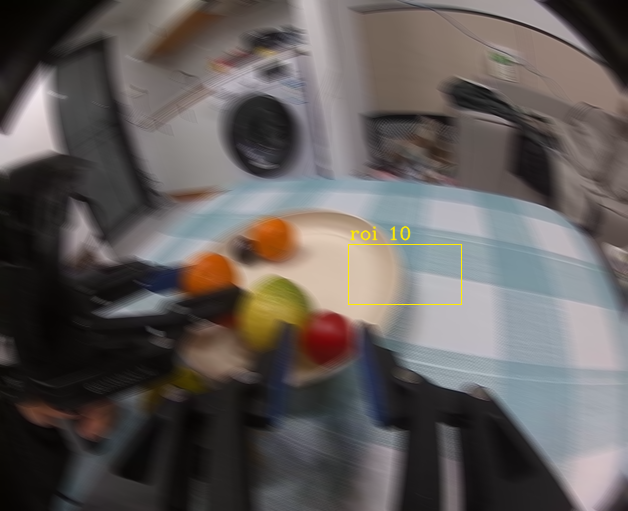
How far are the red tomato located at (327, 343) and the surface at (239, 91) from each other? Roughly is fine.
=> 53 in
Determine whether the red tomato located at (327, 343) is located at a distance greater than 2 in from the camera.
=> yes
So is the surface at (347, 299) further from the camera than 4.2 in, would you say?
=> yes
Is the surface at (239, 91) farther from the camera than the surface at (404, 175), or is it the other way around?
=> the surface at (404, 175)
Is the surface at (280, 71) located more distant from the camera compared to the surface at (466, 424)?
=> yes
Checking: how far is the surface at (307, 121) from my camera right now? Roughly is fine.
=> 38 in
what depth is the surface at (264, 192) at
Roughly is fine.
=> 16 in
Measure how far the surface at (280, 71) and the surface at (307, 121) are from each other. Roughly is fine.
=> 12 in
